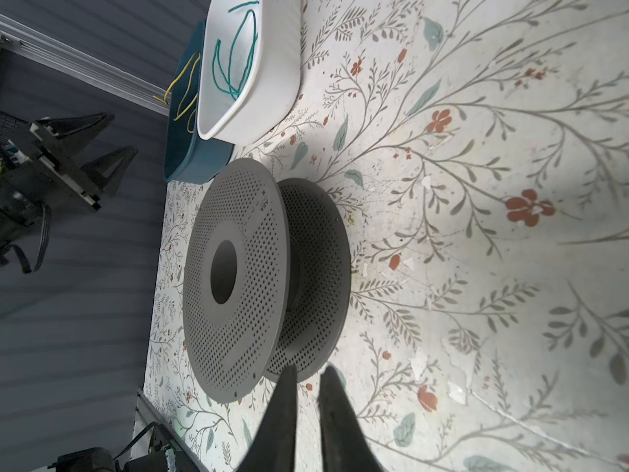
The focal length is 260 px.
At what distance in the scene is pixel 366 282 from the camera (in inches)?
8.05

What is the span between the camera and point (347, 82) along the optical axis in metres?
0.249

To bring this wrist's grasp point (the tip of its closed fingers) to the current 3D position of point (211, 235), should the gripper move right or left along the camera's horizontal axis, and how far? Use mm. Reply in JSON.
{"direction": "left", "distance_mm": 103}

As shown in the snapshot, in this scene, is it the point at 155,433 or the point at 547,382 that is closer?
the point at 547,382

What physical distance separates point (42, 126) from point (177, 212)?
1.021 feet

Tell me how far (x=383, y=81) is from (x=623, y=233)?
0.566 ft

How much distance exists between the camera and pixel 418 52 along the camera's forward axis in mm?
197

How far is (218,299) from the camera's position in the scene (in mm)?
247

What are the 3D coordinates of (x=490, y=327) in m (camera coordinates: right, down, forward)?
(0.094, 0.046, 0.144)

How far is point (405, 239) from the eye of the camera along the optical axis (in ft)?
0.610

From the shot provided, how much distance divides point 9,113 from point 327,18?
0.725m

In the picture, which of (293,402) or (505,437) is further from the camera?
(505,437)

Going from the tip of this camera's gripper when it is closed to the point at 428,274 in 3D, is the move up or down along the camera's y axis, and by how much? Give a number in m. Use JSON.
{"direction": "up", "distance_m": 0.026}

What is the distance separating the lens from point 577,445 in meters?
0.117

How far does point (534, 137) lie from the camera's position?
0.459 ft

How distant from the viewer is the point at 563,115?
133mm

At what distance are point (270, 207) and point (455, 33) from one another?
16.8 cm

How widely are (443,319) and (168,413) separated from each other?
0.522 m

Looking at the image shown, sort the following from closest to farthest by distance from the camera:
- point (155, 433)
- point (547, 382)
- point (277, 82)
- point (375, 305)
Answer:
point (547, 382), point (375, 305), point (277, 82), point (155, 433)

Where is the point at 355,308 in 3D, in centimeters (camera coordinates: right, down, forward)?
(3.1, 5.3, 20.9)

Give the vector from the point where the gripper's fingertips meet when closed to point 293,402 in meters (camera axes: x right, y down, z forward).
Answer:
(-0.003, -0.004, -0.018)

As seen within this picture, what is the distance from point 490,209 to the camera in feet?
0.494

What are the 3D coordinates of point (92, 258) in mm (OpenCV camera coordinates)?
(-527, 49, 618)

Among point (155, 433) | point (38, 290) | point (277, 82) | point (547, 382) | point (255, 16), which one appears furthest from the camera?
point (38, 290)

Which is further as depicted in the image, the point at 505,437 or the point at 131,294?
the point at 131,294

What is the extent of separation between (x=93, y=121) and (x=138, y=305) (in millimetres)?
489

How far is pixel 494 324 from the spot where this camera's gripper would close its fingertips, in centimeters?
11.0
